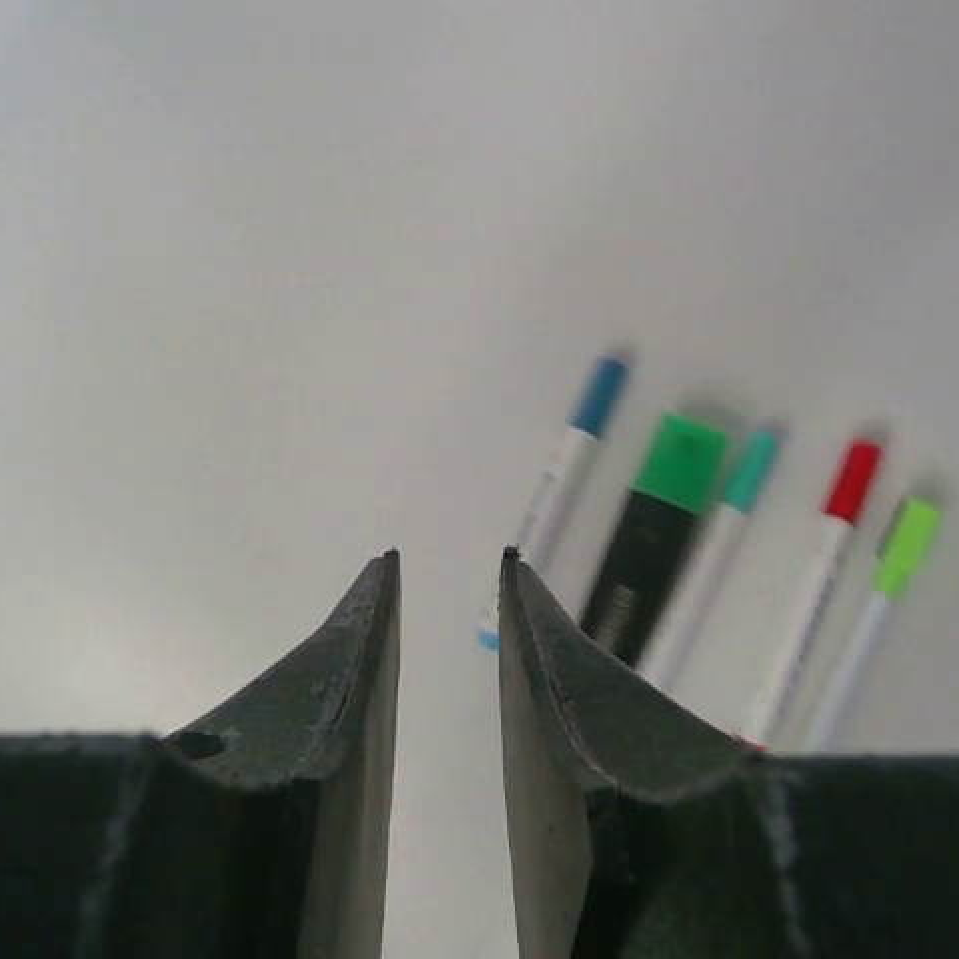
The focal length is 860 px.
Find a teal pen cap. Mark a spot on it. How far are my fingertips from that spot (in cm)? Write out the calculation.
Where the fingertips would meet: pixel (451, 577), depth: about 14.9 cm
Teal pen cap: pixel (762, 444), depth: about 32.1 cm
Ahead = object depth - fingertip depth = 32.1 - 14.9 = 17.2 cm
Right of the fingertips: about 11.4 cm
Down from the fingertips: about -3.0 cm
Total distance = sqrt(ahead^2 + right^2 + down^2) = sqrt(17.2^2 + 11.4^2 + (-3.0)^2) = 20.9 cm
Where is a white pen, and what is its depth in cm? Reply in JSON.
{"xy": [580, 440], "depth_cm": 33.6}
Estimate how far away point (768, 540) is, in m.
0.322
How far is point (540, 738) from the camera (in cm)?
9.6
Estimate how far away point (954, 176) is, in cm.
32.2
